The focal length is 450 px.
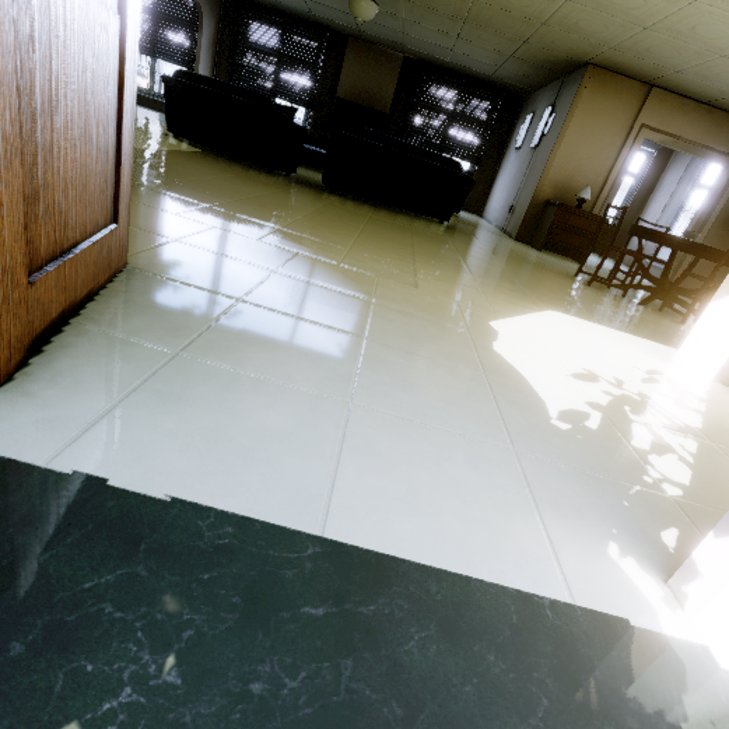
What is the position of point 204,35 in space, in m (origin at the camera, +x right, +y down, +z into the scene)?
(-3.52, -7.27, 10.19)

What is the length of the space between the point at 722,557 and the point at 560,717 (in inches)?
19.1

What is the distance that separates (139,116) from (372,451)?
9.61 m

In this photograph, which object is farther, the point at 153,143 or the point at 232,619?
the point at 153,143

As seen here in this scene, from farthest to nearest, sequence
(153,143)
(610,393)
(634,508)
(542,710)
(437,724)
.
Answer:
(153,143)
(610,393)
(634,508)
(542,710)
(437,724)

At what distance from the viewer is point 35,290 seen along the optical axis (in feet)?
3.33

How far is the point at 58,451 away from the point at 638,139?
30.1 feet

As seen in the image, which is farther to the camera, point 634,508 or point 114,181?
point 114,181

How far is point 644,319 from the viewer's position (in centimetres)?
425

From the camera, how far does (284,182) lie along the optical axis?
574 cm

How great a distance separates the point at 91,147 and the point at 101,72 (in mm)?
197

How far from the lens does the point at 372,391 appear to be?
138 centimetres

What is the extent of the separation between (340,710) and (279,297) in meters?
1.55

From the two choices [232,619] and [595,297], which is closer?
[232,619]

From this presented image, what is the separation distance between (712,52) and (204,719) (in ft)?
25.3

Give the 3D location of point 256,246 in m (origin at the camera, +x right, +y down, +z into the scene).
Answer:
(-0.60, -0.65, 2.52)

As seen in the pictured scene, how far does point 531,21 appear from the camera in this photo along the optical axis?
6273 millimetres

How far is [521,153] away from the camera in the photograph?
9.58m

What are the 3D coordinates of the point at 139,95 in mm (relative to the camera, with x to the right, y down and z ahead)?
(-5568, -6634, 11371)

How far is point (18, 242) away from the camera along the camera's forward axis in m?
0.91

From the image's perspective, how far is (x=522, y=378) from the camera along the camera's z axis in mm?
1858

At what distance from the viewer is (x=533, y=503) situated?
1092mm

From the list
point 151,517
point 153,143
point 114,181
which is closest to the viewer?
point 151,517
